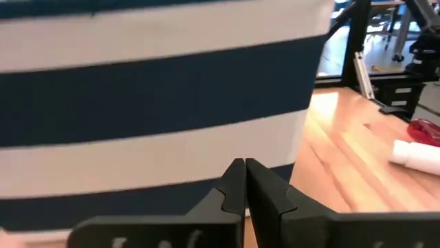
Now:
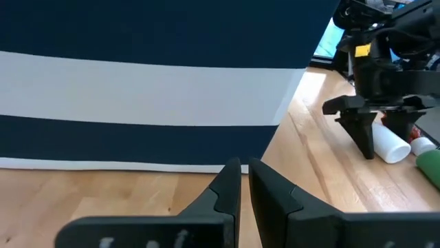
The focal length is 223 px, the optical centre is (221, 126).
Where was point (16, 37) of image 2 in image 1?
[57, 134]
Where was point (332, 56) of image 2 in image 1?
[340, 74]
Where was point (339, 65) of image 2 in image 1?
[349, 81]
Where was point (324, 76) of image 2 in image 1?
[336, 94]
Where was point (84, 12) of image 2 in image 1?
[107, 105]
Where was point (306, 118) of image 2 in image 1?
[326, 144]
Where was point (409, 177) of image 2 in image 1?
out of view
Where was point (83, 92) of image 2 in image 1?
[112, 167]
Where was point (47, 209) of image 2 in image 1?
out of view
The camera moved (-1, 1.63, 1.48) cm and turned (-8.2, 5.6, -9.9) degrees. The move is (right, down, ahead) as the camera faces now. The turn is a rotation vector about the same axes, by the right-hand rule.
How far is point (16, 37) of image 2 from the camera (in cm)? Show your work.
Same point in image 1: (57, 134)
Lens distortion: small
Without the rotation = (57, 134) rotated by (8.2, -5.6, 9.9) degrees = (22, 68)
Shift in y = 68 - 37 = 31 px
Pixels from centre = 68 - 126 = -58 px
Depth = (focal length · move down - pixels from centre · move ahead) / shift = (223 · 1.63 - (-58) · 1.48) / 31 = (363.49 - (-85.84)) / 31 = 449.33 / 31 = 14.5 cm
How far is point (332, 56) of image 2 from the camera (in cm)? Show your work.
Same point in image 1: (340, 74)
Lens distortion: small
Without the rotation = (340, 74) rotated by (8.2, -5.6, 9.9) degrees = (327, 62)
Shift in y = 62 - 56 = 6 px, too small to triangulate
Depth ≈ 69.7 cm
